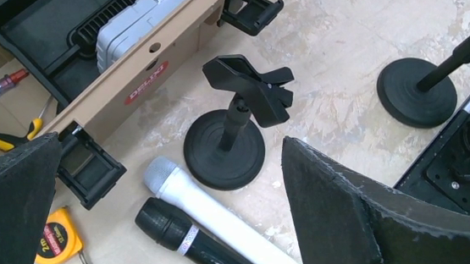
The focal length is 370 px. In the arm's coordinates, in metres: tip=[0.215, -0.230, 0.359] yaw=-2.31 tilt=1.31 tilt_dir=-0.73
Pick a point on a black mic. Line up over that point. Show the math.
Black mic: at (163, 222)
Spot straight below the gripper: (185, 222)
Offset right in the picture: about -0.025 m
Offset up in the picture: about 0.000 m
Picture right, in the arm's axes = (cos(yaw), sin(yaw)) = (cos(-2.31), sin(-2.31)) = (-0.674, -0.739)
Picture up, in the arm's axes = (-sin(yaw), cos(yaw)) = (0.739, -0.674)
Move = offset right * picture right + offset up * picture up = -0.025 * (-0.674, -0.739) + 0.000 * (0.739, -0.674) = (0.017, 0.018) m
Goal = tip + move = (0.215, -0.230) + (0.017, 0.018) = (0.232, -0.212) m
Length of the move = sqrt(0.017^2 + 0.018^2) = 0.025 m
Lined up already (within 0.02 m)? 0.025 >= 0.02, so no
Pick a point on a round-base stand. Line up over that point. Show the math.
Round-base stand: at (223, 169)
Spot straight below the gripper: (185, 222)
Offset right in the picture: about 0.049 m
Offset up in the picture: about 0.068 m
Picture right, in the arm's axes = (cos(yaw), sin(yaw)) = (cos(-2.31), sin(-2.31)) = (-0.674, -0.739)
Picture up, in the arm's axes = (-sin(yaw), cos(yaw)) = (0.739, -0.674)
Move = offset right * picture right + offset up * picture up = 0.049 * (-0.674, -0.739) + 0.068 * (0.739, -0.674) = (0.017, -0.082) m
Goal = tip + move = (0.215, -0.230) + (0.017, -0.082) = (0.232, -0.312) m
Length of the move = sqrt(0.017^2 + (-0.082)^2) = 0.084 m
Lined up already (within 0.02 m)? 0.084 >= 0.02, so no
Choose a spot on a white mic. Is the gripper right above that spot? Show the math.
White mic: at (171, 185)
Spot straight below the gripper: (185, 222)
Offset right in the picture: about -0.017 m
Offset up in the picture: about 0.040 m
Picture right, in the arm's axes = (cos(yaw), sin(yaw)) = (cos(-2.31), sin(-2.31)) = (-0.674, -0.739)
Picture up, in the arm's axes = (-sin(yaw), cos(yaw)) = (0.739, -0.674)
Move = offset right * picture right + offset up * picture up = -0.017 * (-0.674, -0.739) + 0.040 * (0.739, -0.674) = (0.041, -0.014) m
Goal = tip + move = (0.215, -0.230) + (0.041, -0.014) = (0.256, -0.244) m
Length of the move = sqrt(0.041^2 + (-0.014)^2) = 0.043 m
Lined up (within 0.02 m)? 0.043 >= 0.02, so no
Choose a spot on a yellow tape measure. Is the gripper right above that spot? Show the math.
Yellow tape measure: at (62, 244)
Spot straight below the gripper: (185, 222)
Offset right in the picture: about -0.145 m
Offset up in the picture: about -0.024 m
Picture right, in the arm's axes = (cos(yaw), sin(yaw)) = (cos(-2.31), sin(-2.31)) = (-0.674, -0.739)
Picture up, in the arm's axes = (-sin(yaw), cos(yaw)) = (0.739, -0.674)
Move = offset right * picture right + offset up * picture up = -0.145 * (-0.674, -0.739) + (-0.024) * (0.739, -0.674) = (0.080, 0.123) m
Goal = tip + move = (0.215, -0.230) + (0.080, 0.123) = (0.295, -0.107) m
Length of the move = sqrt(0.080^2 + 0.123^2) = 0.147 m
Lined up (within 0.02 m)? 0.147 >= 0.02, so no
